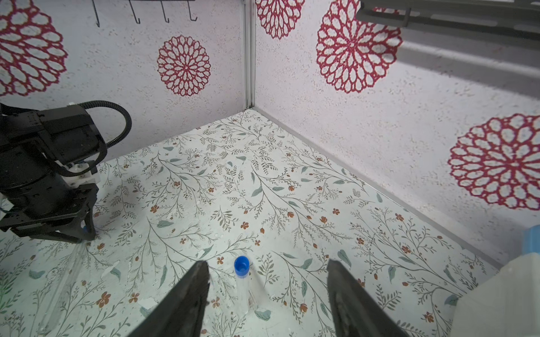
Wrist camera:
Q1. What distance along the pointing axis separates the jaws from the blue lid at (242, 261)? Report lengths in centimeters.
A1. 7.0

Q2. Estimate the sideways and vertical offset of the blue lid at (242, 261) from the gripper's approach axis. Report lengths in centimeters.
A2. 2.4 left / 8.5 down

